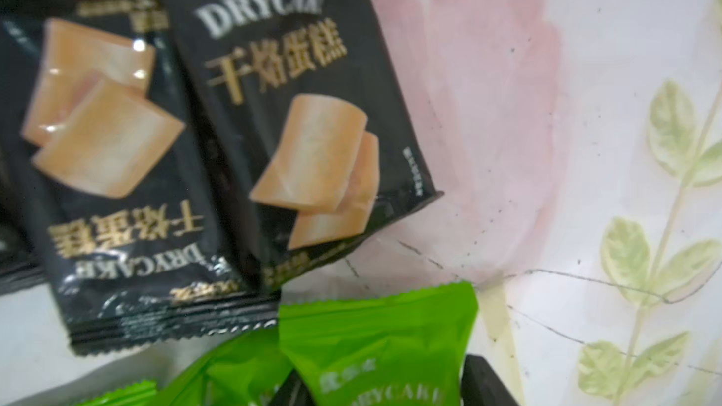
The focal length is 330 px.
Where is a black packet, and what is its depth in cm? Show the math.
Location: (124, 225)
Edge pixels: (15, 188), (188, 113)
Size in the image = √((188 − 15)² + (188 − 113)²) = 189 px
Real size ≈ 3.9 cm
Depth = focal length × real size / size in the image = 330 × 3.9 / 189 = 6.8 cm
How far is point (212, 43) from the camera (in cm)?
5.3
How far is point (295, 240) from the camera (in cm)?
7.0
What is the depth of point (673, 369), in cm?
14.8
